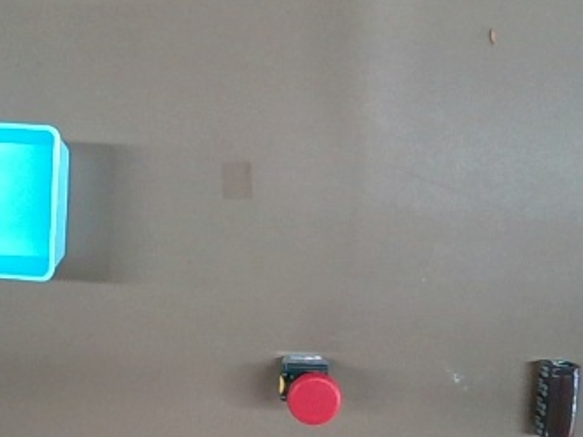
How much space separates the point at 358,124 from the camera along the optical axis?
1.844 feet

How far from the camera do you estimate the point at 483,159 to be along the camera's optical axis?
1.890 ft

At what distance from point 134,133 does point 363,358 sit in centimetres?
26.2

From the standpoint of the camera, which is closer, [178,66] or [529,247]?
[178,66]

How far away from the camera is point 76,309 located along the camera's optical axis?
1.763 ft

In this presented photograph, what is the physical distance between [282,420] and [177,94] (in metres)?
0.280

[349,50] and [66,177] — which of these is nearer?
[66,177]

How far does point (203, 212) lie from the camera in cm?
54.9

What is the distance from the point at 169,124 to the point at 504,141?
0.269 m

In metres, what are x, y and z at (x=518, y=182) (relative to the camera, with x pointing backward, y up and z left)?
(-0.581, 0.028, -0.182)

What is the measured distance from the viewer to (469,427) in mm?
583

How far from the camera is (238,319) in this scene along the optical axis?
555 millimetres

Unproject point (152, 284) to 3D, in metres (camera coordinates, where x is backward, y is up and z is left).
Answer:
(-0.545, -0.054, 0.113)

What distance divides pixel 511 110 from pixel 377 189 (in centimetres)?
12.4

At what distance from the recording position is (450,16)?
56.8 cm

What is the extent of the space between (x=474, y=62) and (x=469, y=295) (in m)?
0.187

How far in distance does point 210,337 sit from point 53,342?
0.423 feet

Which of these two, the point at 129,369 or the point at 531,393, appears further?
the point at 531,393

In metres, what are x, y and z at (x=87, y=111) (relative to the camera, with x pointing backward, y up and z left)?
(-0.534, 0.084, 0.162)

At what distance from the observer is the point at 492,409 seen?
0.585m

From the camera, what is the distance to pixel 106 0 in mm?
534
